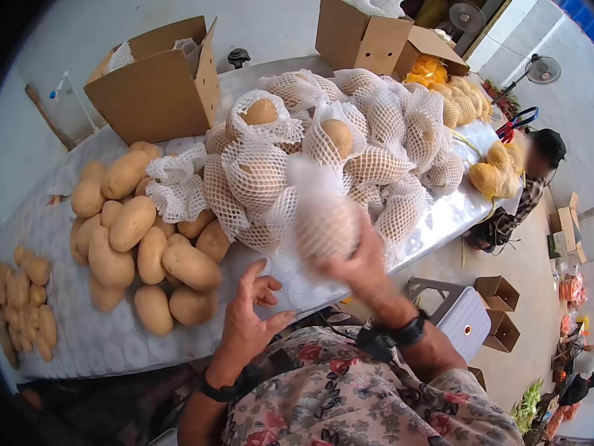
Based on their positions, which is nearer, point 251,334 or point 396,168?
point 251,334

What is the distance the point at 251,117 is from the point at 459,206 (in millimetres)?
551

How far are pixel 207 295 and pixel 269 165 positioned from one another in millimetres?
234

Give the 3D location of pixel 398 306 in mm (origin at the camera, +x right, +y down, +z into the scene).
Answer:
(120, 100, 241)

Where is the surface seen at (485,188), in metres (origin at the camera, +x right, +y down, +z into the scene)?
(0.513, -0.102, 0.464)

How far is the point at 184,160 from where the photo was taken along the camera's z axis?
31.9cm

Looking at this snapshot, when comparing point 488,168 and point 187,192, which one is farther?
point 488,168

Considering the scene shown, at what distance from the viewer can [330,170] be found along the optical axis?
32.7cm

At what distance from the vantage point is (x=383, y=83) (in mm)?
437

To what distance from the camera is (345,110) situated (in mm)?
370

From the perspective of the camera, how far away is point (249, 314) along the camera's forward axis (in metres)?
0.259

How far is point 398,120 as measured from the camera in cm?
37.4

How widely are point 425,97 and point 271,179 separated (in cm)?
34.0

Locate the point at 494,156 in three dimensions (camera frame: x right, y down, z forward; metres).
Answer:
(0.597, -0.214, 0.483)

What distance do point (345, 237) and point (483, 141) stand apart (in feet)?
2.561

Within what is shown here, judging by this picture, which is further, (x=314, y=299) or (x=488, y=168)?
(x=488, y=168)

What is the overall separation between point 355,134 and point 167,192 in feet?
1.061

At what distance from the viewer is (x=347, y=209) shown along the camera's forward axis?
0.223 meters

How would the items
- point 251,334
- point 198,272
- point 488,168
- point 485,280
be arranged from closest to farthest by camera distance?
point 251,334, point 198,272, point 488,168, point 485,280

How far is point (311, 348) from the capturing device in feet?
1.106

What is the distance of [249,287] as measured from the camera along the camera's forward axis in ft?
0.861

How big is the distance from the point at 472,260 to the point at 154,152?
1.746 meters

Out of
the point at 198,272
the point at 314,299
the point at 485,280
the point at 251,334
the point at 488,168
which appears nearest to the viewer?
the point at 251,334
